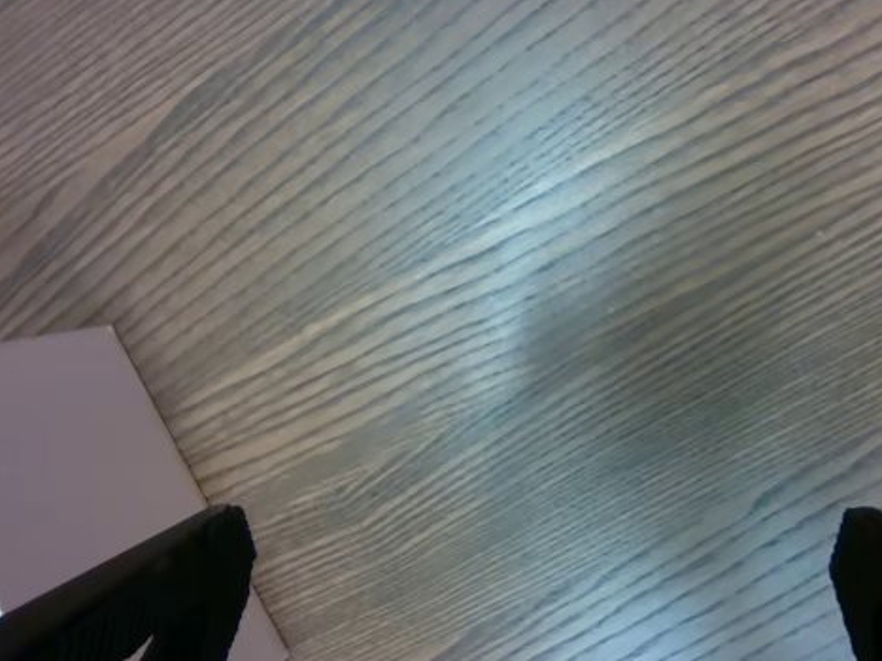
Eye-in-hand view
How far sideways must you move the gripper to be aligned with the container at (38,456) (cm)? left 18.9cm
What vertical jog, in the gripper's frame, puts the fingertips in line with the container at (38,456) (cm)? down 7.3cm
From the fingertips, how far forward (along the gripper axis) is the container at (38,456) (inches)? approx. 4.6in
